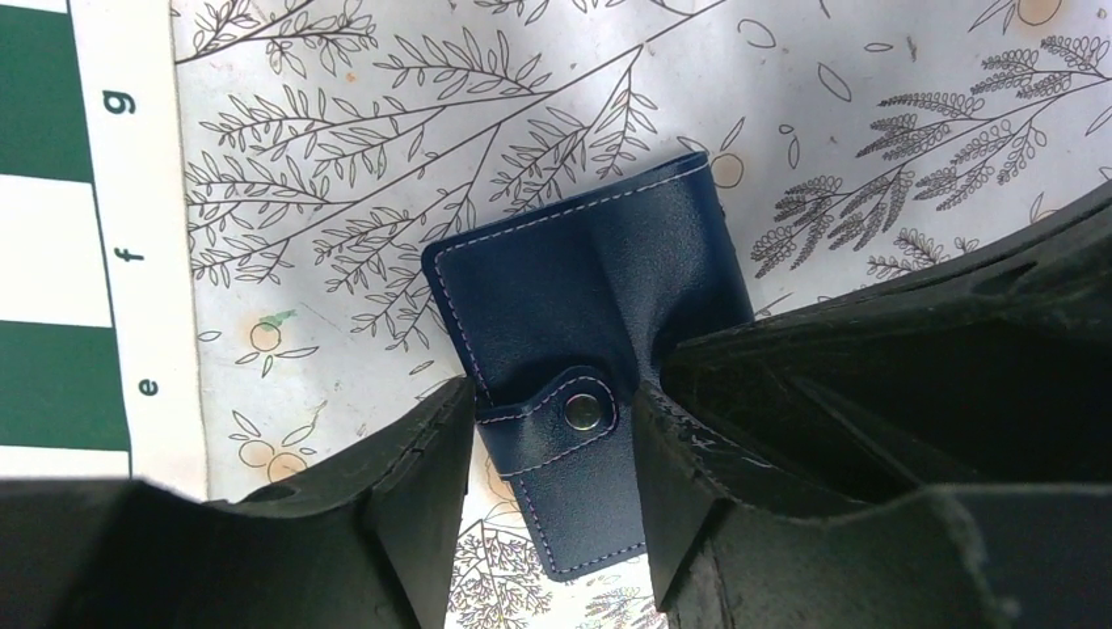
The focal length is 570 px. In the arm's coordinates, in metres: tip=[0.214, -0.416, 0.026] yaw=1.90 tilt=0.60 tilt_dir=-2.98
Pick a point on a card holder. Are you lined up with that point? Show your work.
Card holder: at (577, 295)
Spot straight below the gripper: (550, 391)
Offset right in the picture ≈ 0.007 m
Offset up in the picture ≈ 0.025 m
Picture right, in the arm's axes = (cos(yaw), sin(yaw)) = (cos(1.90), sin(1.90)) = (-0.323, 0.946)
Picture up, in the arm's axes = (-sin(yaw), cos(yaw)) = (-0.946, -0.323)
Move = offset right × picture right + offset up × picture up = 0.007 × (-0.323, 0.946) + 0.025 × (-0.946, -0.323) = (-0.026, -0.001) m
Target = tip + move = (0.214, -0.416) + (-0.026, -0.001) = (0.188, -0.417) m
Distance to move = √((-0.026)² + (-0.001)²) = 0.026 m
Lined up (within 0.02 m)? 0.026 ≥ 0.02, so no
